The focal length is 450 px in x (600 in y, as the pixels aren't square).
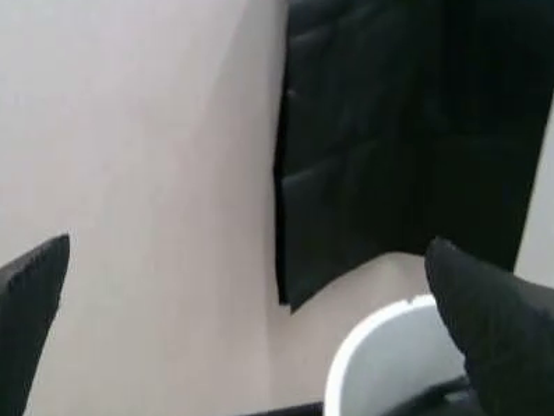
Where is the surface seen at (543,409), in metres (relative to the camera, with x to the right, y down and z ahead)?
(0.050, 0.029, 0.090)

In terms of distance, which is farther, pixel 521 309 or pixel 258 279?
pixel 258 279

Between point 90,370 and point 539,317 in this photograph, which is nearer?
point 539,317

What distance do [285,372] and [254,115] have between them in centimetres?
26.1

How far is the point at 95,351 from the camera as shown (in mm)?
504

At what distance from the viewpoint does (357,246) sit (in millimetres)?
532

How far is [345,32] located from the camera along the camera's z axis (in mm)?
445

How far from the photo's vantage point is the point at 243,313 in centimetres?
54.9

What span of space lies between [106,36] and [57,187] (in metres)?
0.125

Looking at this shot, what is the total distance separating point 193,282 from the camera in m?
0.517

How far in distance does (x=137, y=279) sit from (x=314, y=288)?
0.649ft

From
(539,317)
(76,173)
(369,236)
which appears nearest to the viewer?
(539,317)

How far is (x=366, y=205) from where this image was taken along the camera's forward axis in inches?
20.59

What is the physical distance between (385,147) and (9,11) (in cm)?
39.0

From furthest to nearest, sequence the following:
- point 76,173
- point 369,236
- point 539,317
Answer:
1. point 369,236
2. point 76,173
3. point 539,317

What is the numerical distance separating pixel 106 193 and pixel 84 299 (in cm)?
10.0

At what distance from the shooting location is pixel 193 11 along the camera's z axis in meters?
0.437

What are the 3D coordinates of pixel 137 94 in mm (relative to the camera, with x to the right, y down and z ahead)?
(-138, -85, 441)

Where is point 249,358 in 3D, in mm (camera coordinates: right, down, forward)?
(-35, 144, 570)

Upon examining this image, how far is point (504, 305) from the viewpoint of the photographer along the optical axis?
10.2cm

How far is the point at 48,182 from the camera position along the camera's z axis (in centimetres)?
43.7

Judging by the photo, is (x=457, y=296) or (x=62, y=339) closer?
(x=457, y=296)

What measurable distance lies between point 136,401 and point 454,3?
48.5 cm
